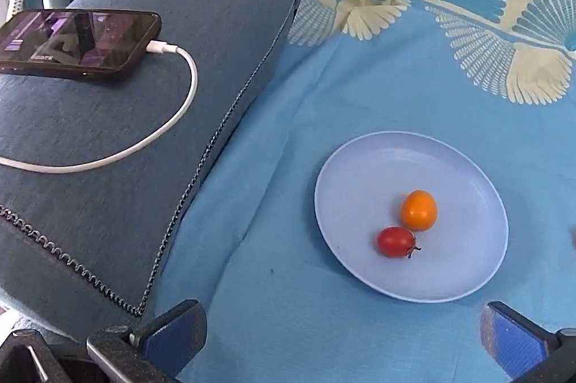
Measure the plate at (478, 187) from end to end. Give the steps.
Actual size ≈ 19.3 cm
Edges: (325, 161), (495, 272)
Size in pixels = √((495 − 325)² + (272 − 161)²) = 203 px
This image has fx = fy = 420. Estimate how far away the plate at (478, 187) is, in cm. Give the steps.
Depth = focal length × actual size ÷ size in pixels = 420 × 19.3 ÷ 203 = 39.9 cm
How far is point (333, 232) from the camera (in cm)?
37.9
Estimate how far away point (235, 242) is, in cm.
36.5
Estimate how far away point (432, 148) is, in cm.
44.8
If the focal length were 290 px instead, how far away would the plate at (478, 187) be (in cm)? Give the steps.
Depth = focal length × actual size ÷ size in pixels = 290 × 19.3 ÷ 203 = 27.6 cm
